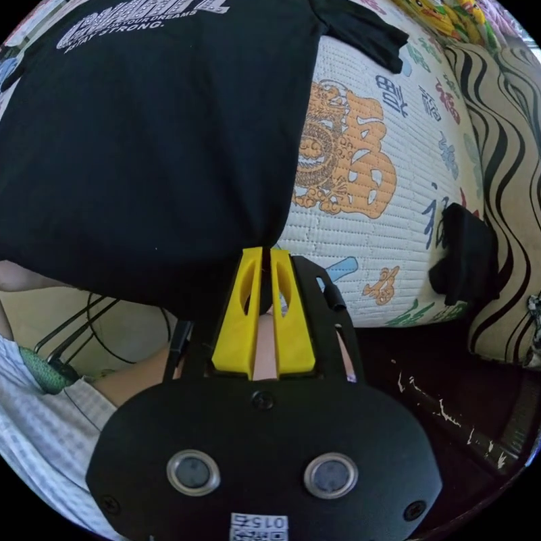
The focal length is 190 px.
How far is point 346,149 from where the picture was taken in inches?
6.82

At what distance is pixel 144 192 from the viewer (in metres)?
0.138

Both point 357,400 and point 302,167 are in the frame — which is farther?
point 302,167

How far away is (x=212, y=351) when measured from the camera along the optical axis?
0.213ft

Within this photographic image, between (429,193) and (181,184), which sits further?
(429,193)

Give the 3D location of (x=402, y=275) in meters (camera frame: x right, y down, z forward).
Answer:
(0.188, 0.010, 0.233)

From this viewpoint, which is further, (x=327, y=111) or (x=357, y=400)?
(x=327, y=111)

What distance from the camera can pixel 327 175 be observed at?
176 millimetres

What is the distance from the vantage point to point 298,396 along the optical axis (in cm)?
4.9

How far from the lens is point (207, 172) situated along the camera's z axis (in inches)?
5.77

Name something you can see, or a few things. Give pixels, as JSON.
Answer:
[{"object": "striped fabric", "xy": [523, 162]}, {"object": "t-shirt", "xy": [144, 128]}]

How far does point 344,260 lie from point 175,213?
0.587 feet

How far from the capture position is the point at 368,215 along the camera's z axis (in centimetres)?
19.7

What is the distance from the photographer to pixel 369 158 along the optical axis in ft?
0.596

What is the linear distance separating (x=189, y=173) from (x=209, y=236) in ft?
0.196

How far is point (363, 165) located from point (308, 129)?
0.075 m

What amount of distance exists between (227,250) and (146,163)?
11.0 centimetres

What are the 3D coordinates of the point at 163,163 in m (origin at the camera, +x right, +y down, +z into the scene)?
(-0.095, -0.093, 0.135)
